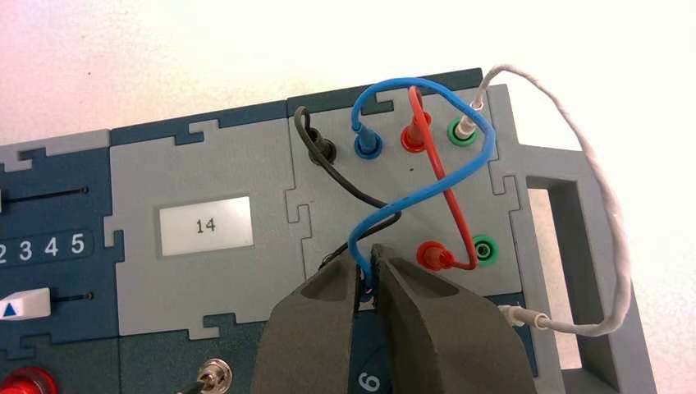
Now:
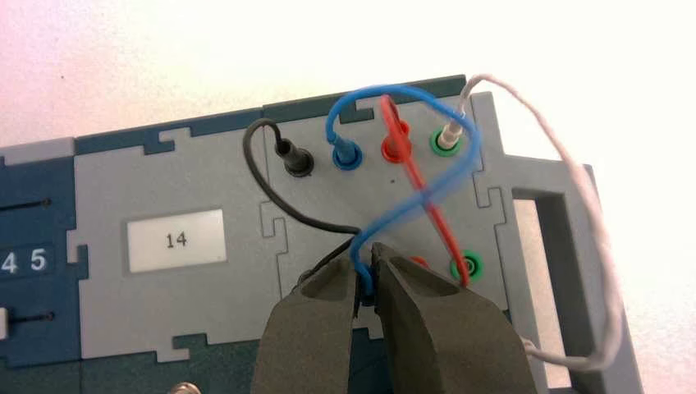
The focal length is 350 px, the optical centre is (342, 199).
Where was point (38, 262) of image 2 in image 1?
[78, 246]
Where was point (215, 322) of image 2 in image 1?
[242, 302]
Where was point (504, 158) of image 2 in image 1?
[519, 147]
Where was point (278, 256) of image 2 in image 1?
[303, 241]
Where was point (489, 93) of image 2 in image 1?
[505, 86]
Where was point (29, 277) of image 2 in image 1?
[70, 260]
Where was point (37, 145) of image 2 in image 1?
[75, 137]
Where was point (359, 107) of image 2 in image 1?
[379, 99]
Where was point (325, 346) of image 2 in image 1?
on the gripper
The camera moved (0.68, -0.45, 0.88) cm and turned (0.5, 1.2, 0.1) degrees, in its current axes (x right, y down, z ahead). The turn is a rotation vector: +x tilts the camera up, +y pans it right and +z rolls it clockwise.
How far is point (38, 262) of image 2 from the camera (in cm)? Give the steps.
In image 1: (78, 246)
Lens distortion: small
Corrected for the turn = (78, 246) rotated by (-0.5, -1.2, -0.1) degrees = (66, 250)
Shift in x = 66 − 38 = 28 px
Pixels from centre = 66 − 342 = -276 px
Depth = (focal length × move right − pixels from centre × move ahead) ÷ shift = (350 × 0.68 − (-276) × 0.88) ÷ 28 = (238 − (-242.88)) ÷ 28 = 480.88 ÷ 28 = 17.2 cm
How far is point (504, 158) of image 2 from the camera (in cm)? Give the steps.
In image 1: (519, 147)
Lens distortion: small
Corrected for the turn = (519, 147) rotated by (-0.5, -1.2, -0.1) degrees = (510, 150)
Shift in y = 150 − 158 = -8 px, too small to triangulate
Depth by eye ≈ 16.0 cm
